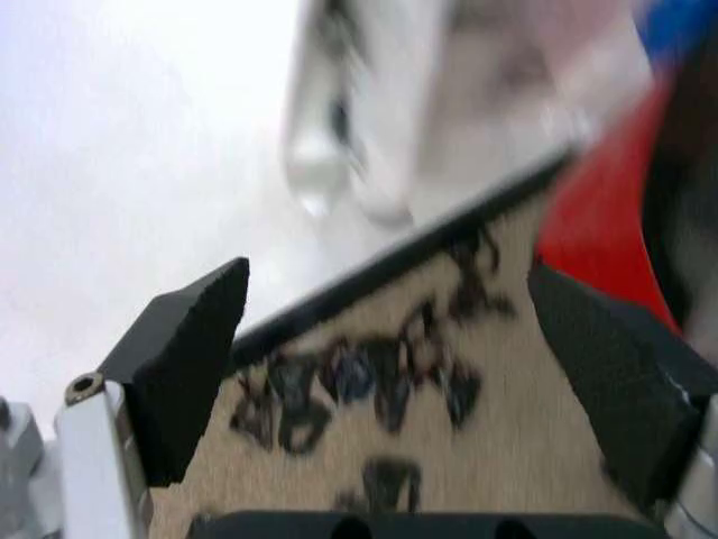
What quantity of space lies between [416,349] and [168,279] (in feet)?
0.984

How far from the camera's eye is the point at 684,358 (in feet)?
0.260

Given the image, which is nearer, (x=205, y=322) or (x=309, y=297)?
(x=205, y=322)

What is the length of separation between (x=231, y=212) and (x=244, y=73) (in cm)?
10.7

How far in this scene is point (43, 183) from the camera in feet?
0.911

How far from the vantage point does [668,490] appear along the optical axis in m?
0.080

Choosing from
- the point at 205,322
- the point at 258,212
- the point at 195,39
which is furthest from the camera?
the point at 258,212

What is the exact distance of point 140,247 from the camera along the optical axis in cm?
34.1

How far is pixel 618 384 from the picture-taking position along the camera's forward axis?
0.088 m

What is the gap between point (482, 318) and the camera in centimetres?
48.4

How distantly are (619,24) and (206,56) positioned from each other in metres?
0.311

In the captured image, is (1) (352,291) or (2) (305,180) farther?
(1) (352,291)

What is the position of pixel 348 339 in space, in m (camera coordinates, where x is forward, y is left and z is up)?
(0.503, 0.014, -0.069)

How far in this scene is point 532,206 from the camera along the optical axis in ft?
1.767

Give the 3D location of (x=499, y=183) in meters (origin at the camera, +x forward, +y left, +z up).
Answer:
(0.500, -0.193, 0.091)

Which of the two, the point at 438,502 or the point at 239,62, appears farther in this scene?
the point at 438,502

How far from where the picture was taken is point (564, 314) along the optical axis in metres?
0.108

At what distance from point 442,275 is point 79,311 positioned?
428mm

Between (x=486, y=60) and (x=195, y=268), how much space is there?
31.7 cm

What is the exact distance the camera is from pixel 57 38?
23.3 centimetres

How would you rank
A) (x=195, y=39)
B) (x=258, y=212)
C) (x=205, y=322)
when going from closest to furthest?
(x=205, y=322)
(x=195, y=39)
(x=258, y=212)

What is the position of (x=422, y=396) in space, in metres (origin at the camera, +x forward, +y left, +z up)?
(0.454, -0.079, -0.116)

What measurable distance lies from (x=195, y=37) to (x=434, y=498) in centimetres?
39.6
